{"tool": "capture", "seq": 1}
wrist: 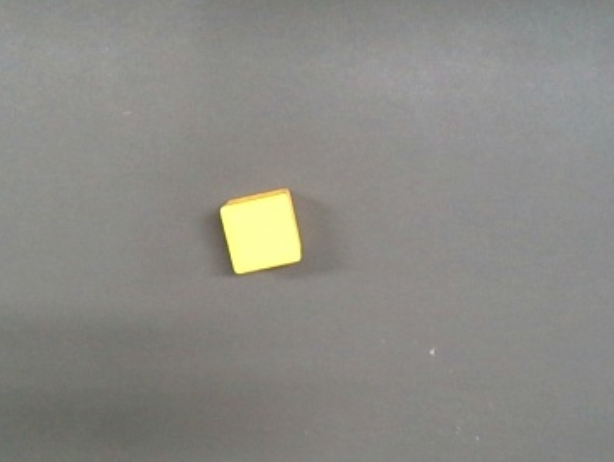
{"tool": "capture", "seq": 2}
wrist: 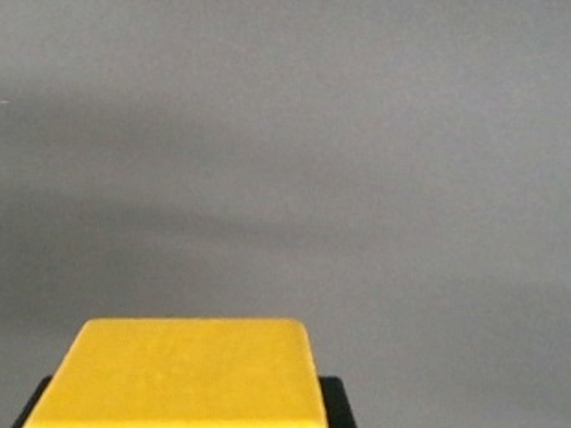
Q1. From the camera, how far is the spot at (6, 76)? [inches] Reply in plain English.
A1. 11.9 in from the camera.

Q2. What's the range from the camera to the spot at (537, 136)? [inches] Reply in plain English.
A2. Maybe 13.0 in.

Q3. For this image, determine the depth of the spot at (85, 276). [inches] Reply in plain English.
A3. 13.2 in.

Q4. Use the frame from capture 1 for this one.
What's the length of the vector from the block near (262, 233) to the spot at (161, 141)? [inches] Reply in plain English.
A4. Just about 4.6 in.

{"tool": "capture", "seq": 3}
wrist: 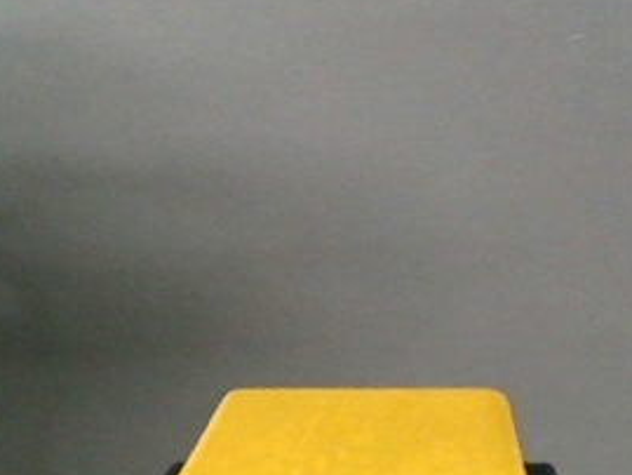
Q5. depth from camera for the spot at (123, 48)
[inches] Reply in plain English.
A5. 21.1 in from the camera.

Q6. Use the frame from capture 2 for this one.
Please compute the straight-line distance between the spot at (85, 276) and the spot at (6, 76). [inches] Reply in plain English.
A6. Best guess: 3.9 in.

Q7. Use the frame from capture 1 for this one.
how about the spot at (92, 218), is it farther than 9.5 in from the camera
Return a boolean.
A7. true

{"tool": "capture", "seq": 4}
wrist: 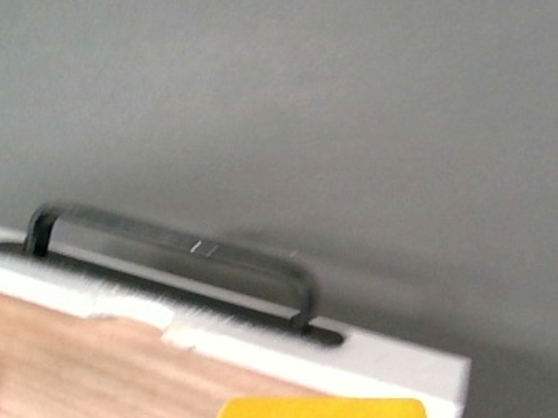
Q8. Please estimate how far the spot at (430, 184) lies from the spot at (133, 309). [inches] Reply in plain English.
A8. Roughly 8.5 in in a straight line.

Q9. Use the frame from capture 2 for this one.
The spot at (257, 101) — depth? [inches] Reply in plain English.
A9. 12.4 in from the camera.

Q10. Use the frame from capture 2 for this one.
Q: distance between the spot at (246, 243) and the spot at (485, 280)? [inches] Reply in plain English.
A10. That's roughly 4.5 in.

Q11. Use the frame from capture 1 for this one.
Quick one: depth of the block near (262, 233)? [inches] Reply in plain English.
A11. It's 18.7 in away.

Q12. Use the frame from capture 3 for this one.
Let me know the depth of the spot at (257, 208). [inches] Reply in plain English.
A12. It's roughly 21.7 in from the lens.

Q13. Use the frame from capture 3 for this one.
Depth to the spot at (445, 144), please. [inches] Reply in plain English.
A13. Somewhere near 20.3 in.

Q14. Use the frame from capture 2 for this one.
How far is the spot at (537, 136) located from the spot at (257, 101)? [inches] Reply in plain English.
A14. 5.0 in

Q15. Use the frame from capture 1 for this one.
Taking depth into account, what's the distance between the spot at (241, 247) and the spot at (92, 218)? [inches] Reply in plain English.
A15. Around 5.4 in.

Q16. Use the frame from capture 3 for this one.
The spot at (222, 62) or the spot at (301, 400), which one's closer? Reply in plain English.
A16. Looks like the spot at (301, 400).

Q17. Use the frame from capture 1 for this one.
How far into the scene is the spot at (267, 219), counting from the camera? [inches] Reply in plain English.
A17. Approximately 18.7 in.

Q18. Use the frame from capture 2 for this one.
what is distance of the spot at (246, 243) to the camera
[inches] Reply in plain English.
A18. I'd say 13.2 in.

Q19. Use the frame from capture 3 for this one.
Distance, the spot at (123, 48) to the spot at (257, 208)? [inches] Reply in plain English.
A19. Somewhere around 4.8 in.

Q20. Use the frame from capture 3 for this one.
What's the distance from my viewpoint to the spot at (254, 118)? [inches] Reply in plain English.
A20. 21.0 in.

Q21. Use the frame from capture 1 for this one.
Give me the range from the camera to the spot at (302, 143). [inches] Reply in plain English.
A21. Roughly 20.5 in from the viewpoint.

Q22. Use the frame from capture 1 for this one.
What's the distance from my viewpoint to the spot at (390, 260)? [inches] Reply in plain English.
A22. The spot at (390, 260) sits about 21.0 in away.

